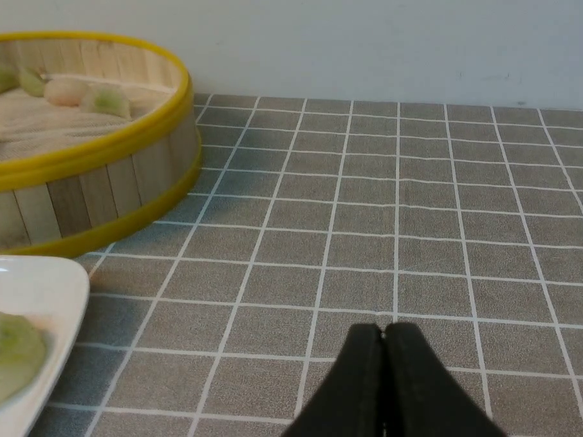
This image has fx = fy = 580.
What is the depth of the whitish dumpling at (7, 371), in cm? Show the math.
Physical span ≈ 4.2 cm
Edge pixels: (1, 403), (18, 315)
Span in pixels = √((18 − 1)² + (403 − 315)²) = 90 px
Distance = focal length × physical span / span in pixels = 580 × 4.2 / 90 = 27.1 cm
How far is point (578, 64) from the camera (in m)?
0.571
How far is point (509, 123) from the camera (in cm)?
56.4
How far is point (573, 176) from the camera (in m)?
0.487
